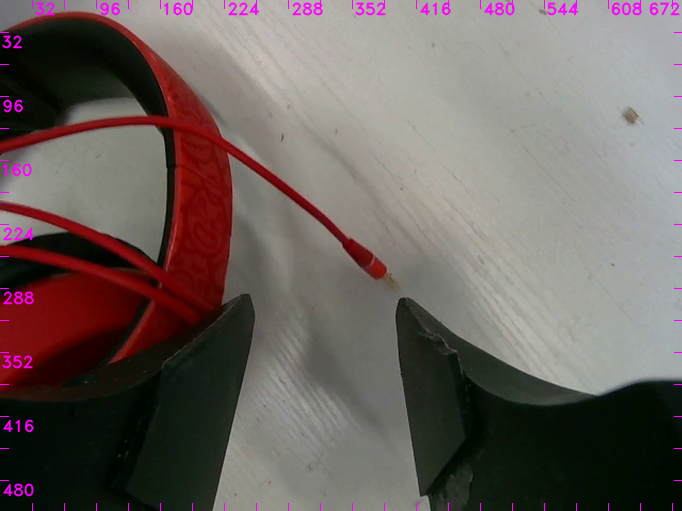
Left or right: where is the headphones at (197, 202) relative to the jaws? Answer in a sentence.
Relative to the gripper, the headphones at (197, 202) are on the left.

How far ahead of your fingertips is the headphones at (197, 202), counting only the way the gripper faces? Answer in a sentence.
For the fingertips to be even with the headphones at (197, 202), the arm must advance 0.6 in.

